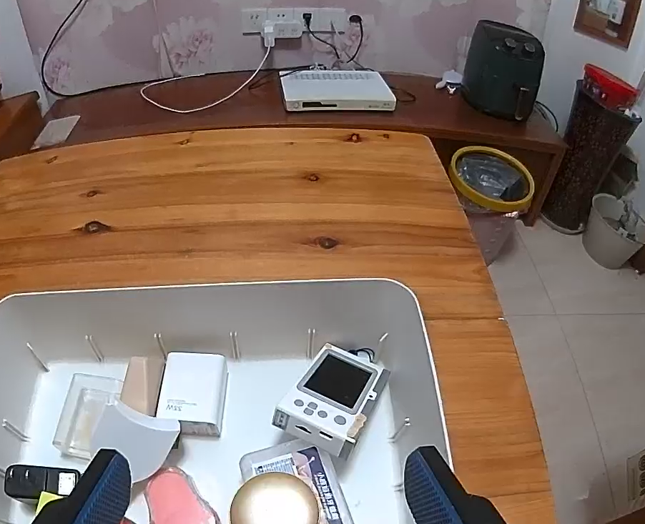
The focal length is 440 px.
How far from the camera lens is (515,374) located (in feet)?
1.141

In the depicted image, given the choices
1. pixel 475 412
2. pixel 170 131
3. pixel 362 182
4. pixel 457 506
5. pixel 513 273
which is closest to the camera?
pixel 457 506

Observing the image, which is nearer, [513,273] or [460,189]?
[460,189]

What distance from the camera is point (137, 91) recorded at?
1320mm

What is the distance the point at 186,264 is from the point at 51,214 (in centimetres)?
20.9

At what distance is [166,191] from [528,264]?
123.6 cm

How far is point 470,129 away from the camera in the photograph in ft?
4.002

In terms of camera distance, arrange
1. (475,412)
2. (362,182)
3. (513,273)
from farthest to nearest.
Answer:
(513,273)
(362,182)
(475,412)

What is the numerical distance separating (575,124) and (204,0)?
4.073 ft

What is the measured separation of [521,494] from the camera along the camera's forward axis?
275 mm

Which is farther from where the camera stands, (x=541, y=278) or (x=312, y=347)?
(x=541, y=278)

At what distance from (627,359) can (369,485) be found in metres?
1.288

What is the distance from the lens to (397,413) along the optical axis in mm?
303

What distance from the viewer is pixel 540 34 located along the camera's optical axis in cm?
129.4

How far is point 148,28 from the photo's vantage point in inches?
48.23

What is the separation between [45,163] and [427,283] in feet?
1.737

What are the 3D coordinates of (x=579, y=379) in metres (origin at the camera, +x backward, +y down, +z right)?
(-1.081, 0.299, 0.748)

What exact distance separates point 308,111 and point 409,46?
510 millimetres

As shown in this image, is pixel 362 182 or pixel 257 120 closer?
pixel 362 182

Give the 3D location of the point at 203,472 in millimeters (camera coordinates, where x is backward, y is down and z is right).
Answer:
(-272, 144, -81)

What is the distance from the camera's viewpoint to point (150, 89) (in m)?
1.324

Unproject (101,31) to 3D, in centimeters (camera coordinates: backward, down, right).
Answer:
(-119.2, -80.6, -68.9)

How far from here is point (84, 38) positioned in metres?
1.194
